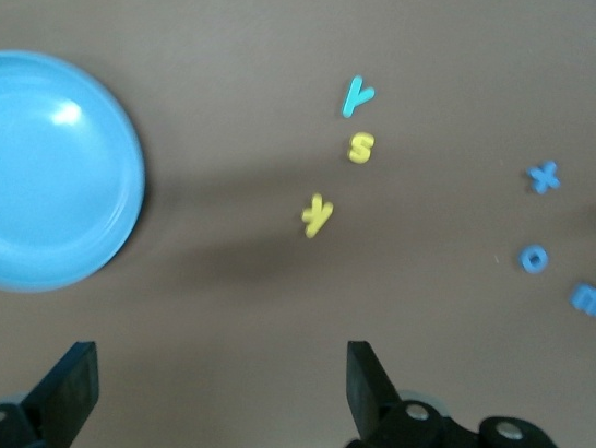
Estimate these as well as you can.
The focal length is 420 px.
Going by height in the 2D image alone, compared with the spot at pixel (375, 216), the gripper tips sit lower.
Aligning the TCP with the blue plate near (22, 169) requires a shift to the left.
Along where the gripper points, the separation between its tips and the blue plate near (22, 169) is 20.6 cm.
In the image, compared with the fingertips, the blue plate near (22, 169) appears higher.
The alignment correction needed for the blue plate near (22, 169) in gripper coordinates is 18.7 cm to the left and 6.2 cm up.
